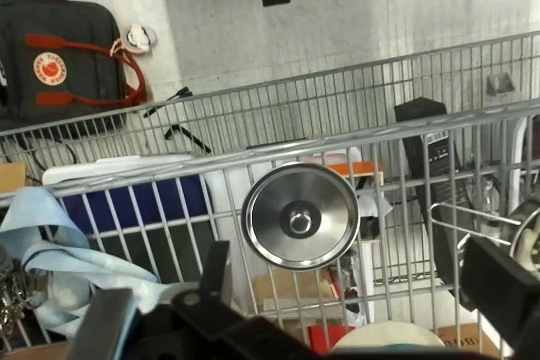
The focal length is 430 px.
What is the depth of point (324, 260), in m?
0.349
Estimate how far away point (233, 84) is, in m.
1.021
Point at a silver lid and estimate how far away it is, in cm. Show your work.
Pixel: (301, 213)
Endpoints: (242, 216), (358, 216)
Size in the image = 358 - 242 = 116 px
Physical size ≈ 9.4 cm
Depth = focal length · physical size / size in the image = 430 · 9.4 / 116 = 34.8 cm
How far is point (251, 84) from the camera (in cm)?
101.9
